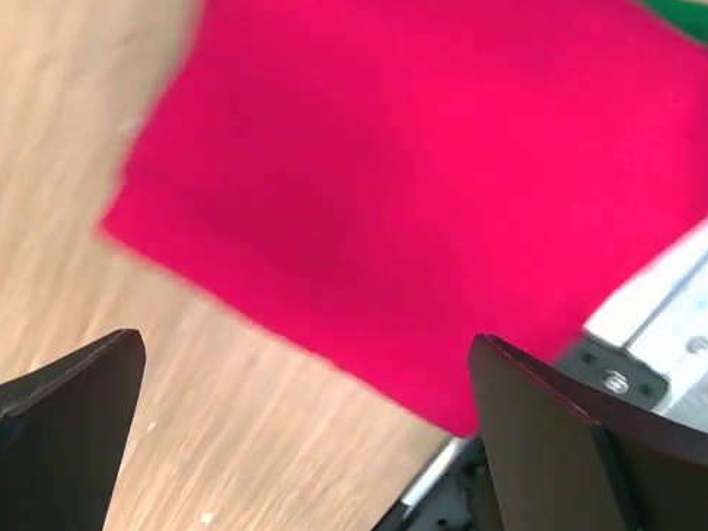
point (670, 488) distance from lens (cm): 6.9
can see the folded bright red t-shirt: Yep
